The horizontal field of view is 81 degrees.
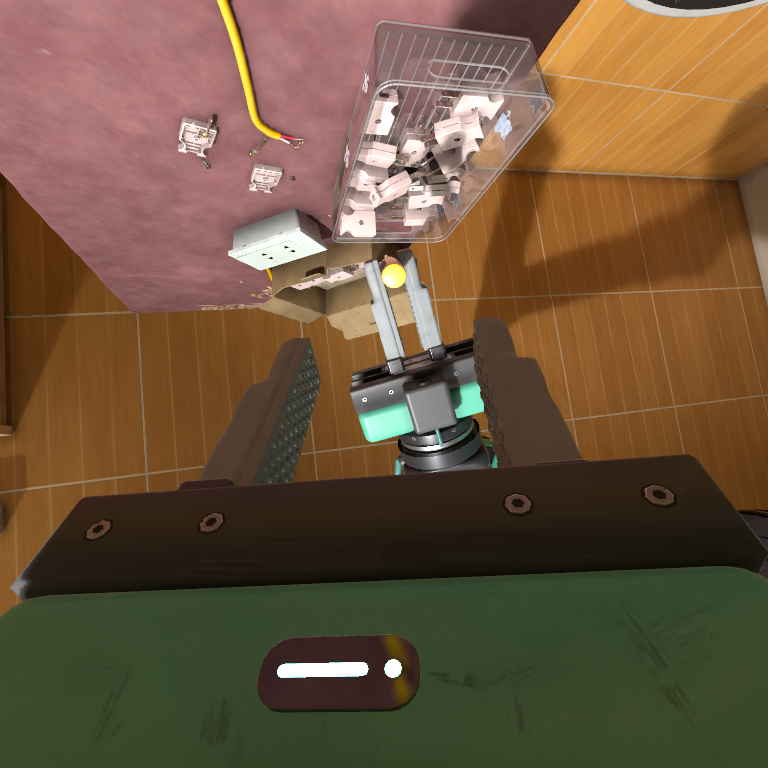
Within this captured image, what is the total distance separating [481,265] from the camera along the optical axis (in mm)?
1414

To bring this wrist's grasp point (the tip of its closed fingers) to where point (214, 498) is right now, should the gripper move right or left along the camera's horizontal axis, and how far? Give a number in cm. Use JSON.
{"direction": "left", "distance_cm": 3.4}

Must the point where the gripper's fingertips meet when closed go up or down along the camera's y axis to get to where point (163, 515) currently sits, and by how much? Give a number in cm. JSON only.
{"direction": "down", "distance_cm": 3.5}

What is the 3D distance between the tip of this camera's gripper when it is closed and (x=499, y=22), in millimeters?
354

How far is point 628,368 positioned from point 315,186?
1.312 m

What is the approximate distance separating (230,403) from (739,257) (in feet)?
6.222

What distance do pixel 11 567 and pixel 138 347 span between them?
1.818ft

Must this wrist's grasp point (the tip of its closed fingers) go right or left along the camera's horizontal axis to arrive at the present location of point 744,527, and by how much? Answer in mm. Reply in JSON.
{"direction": "right", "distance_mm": 46}

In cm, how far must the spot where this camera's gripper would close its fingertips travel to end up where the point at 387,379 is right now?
17.4

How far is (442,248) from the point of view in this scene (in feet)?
4.553

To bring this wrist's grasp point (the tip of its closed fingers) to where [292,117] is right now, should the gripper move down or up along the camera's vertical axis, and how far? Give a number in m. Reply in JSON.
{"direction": "up", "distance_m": 0.247}

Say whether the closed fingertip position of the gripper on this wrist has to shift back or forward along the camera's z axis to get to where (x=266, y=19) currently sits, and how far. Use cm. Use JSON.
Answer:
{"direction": "forward", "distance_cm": 17.2}

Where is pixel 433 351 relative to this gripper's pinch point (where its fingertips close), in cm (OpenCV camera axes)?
(3.4, -1.3, 17.6)

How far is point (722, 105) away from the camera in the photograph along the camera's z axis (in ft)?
4.292

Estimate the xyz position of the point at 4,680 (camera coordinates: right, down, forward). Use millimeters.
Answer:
(-48, 38, 58)

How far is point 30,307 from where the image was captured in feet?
3.544

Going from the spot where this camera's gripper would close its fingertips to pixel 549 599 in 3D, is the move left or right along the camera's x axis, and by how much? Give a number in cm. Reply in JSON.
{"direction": "right", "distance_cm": 1.7}

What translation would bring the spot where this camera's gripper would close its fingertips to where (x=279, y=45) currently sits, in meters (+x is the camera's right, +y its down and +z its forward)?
(-0.087, -0.258, 0.195)

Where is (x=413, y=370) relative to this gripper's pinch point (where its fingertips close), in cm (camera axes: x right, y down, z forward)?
(1.9, 0.1, 17.5)

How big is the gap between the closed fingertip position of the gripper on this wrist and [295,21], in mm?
324
